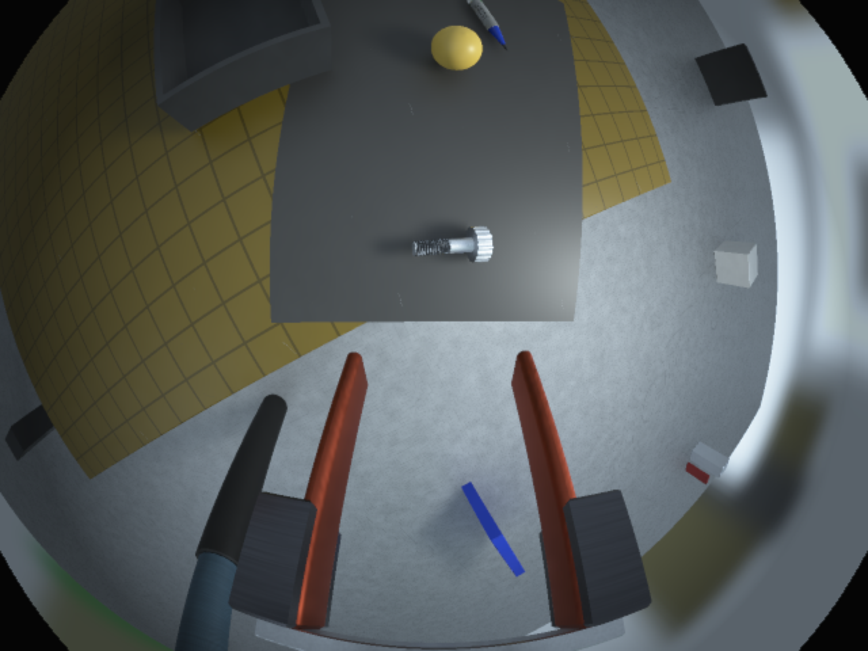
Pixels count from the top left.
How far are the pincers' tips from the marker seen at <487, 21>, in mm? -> I'd put it at 437 mm.
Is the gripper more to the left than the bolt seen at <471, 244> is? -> yes
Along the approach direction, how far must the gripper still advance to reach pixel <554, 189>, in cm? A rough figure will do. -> Pixel <554, 189> is 28 cm ahead.
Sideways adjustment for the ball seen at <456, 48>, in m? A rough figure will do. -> Maybe 0.02 m right.
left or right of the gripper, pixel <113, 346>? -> Confirmed: left.
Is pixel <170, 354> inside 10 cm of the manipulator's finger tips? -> no
